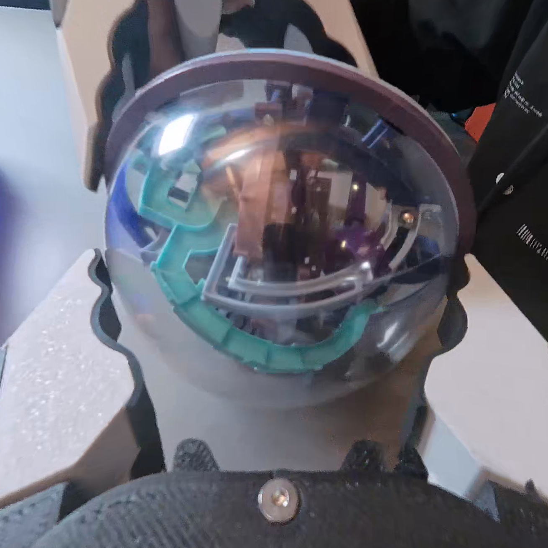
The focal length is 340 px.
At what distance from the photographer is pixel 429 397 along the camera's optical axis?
69 millimetres

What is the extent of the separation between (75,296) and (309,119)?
0.288ft

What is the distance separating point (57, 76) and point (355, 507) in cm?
55.1

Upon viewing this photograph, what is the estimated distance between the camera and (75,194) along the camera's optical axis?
0.298 metres

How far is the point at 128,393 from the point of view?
0.232ft

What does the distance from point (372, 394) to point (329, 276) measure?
13.9cm

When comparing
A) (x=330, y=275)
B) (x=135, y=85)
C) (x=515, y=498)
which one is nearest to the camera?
(x=515, y=498)

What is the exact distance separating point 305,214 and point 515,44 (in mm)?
318

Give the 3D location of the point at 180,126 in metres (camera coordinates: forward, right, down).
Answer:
(0.109, -0.030, -0.048)

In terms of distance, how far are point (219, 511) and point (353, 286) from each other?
75 millimetres

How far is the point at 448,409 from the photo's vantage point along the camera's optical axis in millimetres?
67

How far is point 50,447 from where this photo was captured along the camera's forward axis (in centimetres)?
6.2

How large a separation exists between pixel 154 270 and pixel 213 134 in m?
0.049

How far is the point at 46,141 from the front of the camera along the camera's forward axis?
34.1cm

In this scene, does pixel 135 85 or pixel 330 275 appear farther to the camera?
pixel 135 85

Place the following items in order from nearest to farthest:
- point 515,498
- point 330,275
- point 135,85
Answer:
point 515,498 → point 330,275 → point 135,85

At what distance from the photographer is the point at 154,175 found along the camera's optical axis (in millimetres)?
113

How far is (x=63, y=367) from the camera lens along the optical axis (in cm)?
7.6

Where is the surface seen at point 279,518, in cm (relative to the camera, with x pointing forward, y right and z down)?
(5.3, 0.1, 3.8)

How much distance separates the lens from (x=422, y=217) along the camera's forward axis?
0.112 meters

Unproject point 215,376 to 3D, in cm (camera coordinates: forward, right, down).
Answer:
(12.7, -2.2, 3.8)
